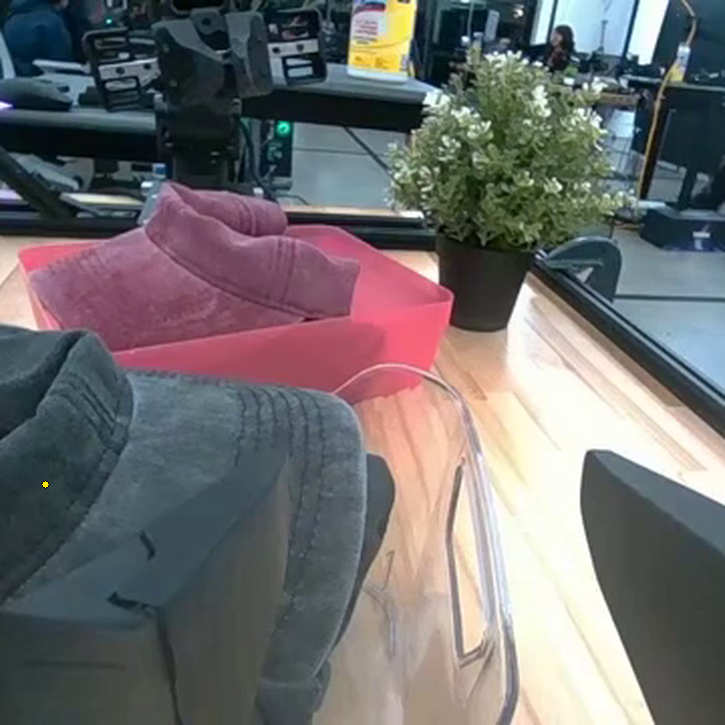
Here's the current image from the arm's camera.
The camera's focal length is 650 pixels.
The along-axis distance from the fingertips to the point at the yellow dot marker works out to 5 cm.
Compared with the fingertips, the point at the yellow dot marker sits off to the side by 10 cm to the left.
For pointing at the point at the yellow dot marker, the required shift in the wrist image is down.
